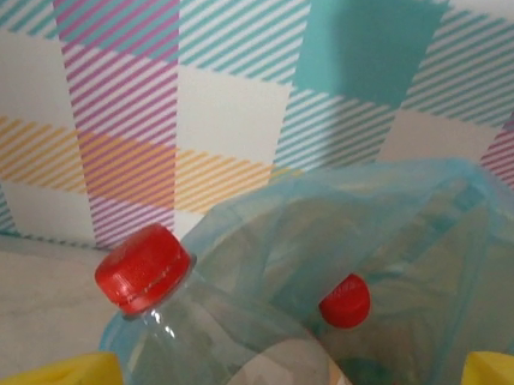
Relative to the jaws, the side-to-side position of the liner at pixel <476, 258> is 10.6cm right.
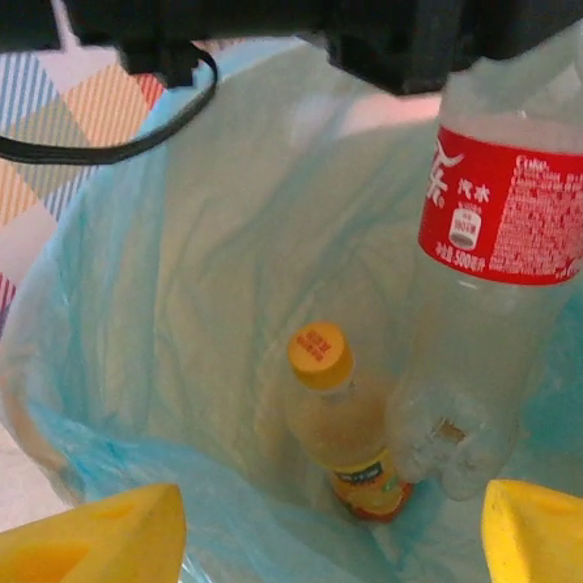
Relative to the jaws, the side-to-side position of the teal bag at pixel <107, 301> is 7.7cm left.
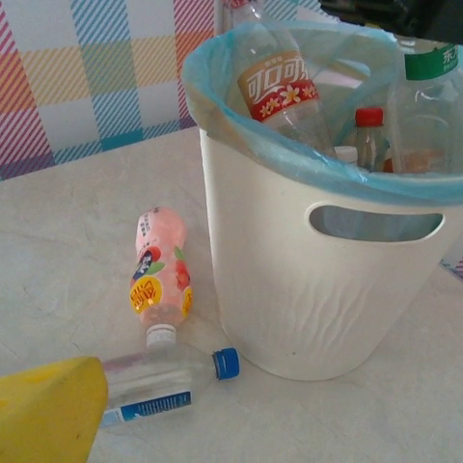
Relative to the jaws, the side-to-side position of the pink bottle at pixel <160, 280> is 14.5cm left.
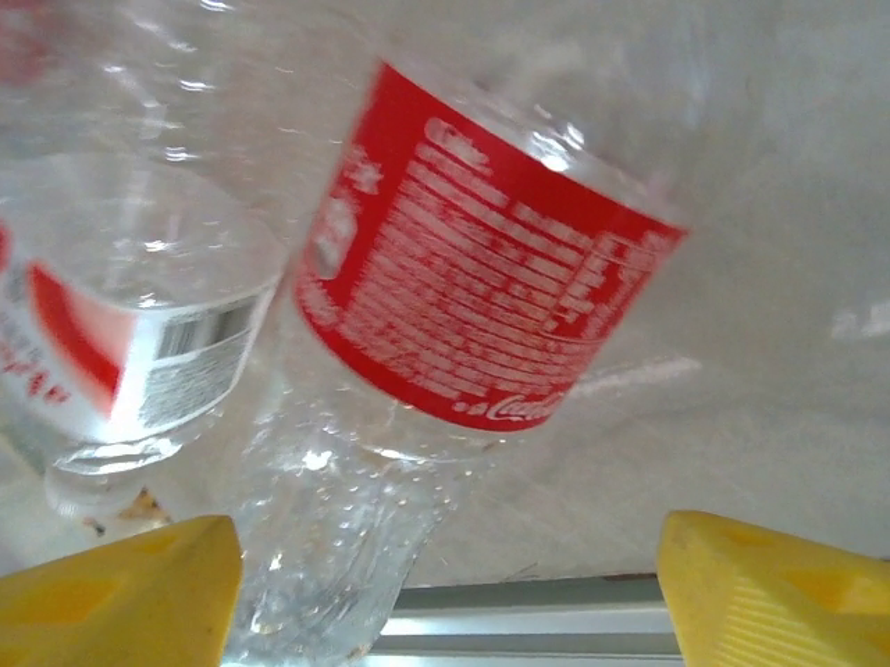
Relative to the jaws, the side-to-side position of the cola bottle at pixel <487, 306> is 0.6cm right.
